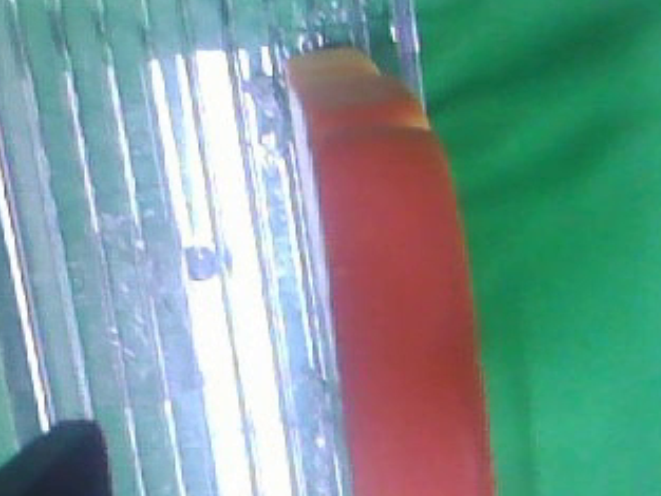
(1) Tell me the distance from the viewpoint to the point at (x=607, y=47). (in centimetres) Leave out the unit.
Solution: 25.8
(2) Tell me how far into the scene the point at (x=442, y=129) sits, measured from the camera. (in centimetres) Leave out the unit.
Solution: 26.9
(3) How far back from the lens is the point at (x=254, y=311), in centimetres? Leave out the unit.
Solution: 28.5
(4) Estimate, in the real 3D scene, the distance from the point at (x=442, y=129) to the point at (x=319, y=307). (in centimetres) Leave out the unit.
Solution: 5.7
